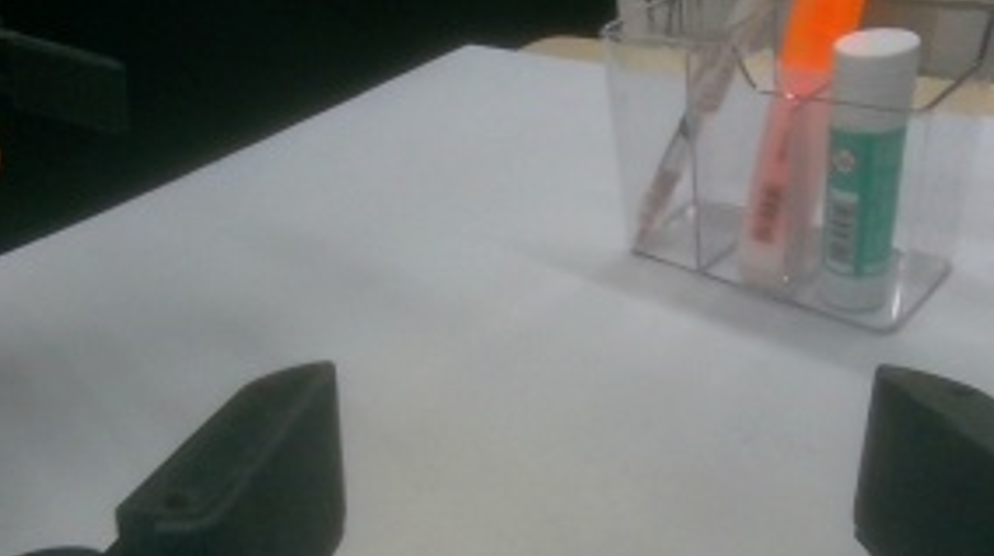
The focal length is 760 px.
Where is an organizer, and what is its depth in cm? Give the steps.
Pixel: (698, 85)
Opposite edges: (619, 151), (969, 166)
Span in pixels = sqrt((969 - 619)**2 + (166 - 151)**2) = 350 px
Real span ~ 13.0 cm
Distance from the camera = focal length * real span / span in pixels = 760 * 13.0 / 350 = 28.2 cm
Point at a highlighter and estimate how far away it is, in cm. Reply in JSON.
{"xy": [775, 243], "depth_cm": 29.4}
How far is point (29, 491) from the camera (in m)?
0.293
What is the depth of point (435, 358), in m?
0.317
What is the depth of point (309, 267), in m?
0.397
